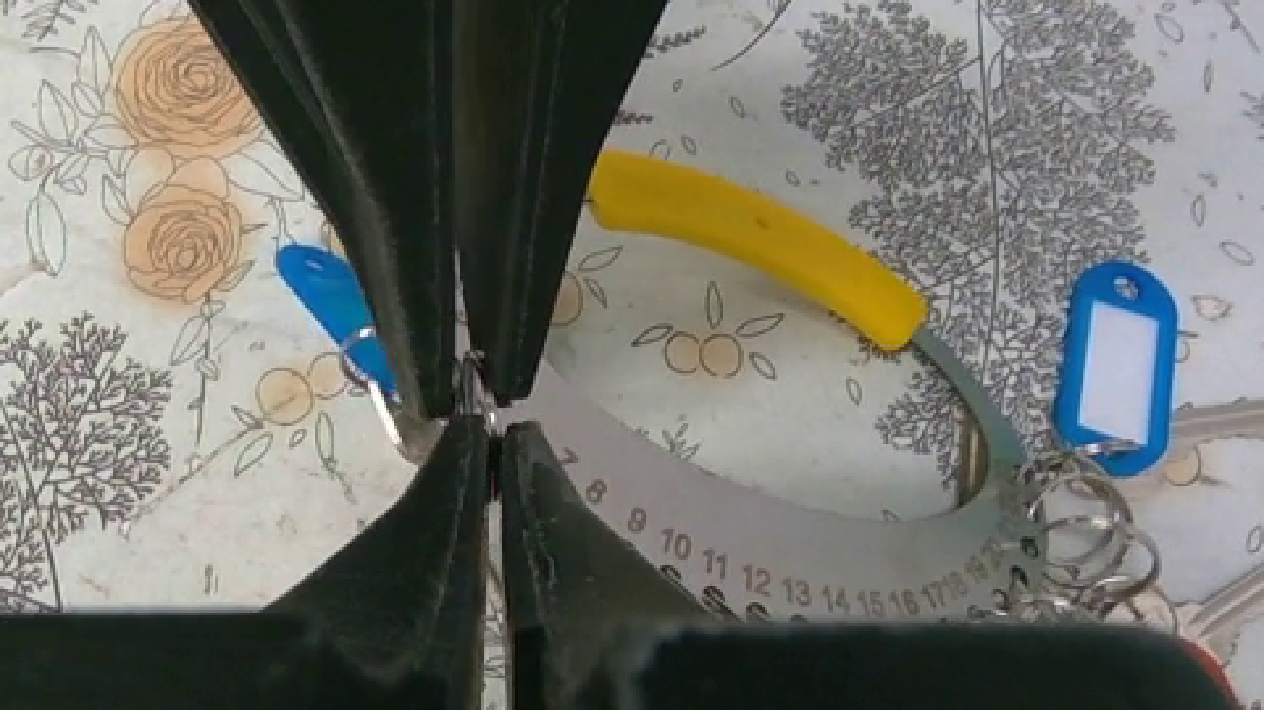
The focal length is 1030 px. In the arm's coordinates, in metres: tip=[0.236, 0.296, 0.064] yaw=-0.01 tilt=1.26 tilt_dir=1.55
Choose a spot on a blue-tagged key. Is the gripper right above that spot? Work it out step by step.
Blue-tagged key: at (1118, 345)
Spot straight below the gripper: (495, 523)
Offset right in the image ≈ 0.132 m
Offset up in the image ≈ 0.036 m
Image right, in the arm's axes = (cos(yaw), sin(yaw)) = (cos(-0.01), sin(-0.01)) = (1.000, -0.010)
Image up, in the arm's axes = (-sin(yaw), cos(yaw)) = (0.010, 1.000)
Move = offset right × image right + offset up × image up = 0.132 × (1.000, -0.010) + 0.036 × (0.010, 1.000) = (0.132, 0.035) m
Target = tip + move = (0.236, 0.296) + (0.132, 0.035) = (0.368, 0.331) m
Distance to move = √(0.132² + 0.035²) = 0.137 m
Lined up (within 0.02 m)? 0.137 ≥ 0.02, so no
